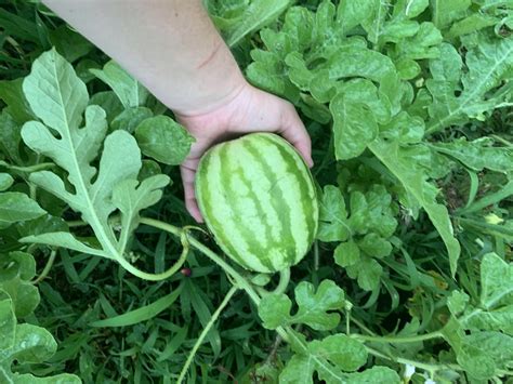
The length of the watermelon leaf at column 306, row 305 is about 76 millimetres.
Measured end to end, the broad green leaf at column 76, row 150 is approximately 176 millimetres.
A gripper closing on the striped watermelon at column 258, row 201 needs an opening of about 98 millimetres.
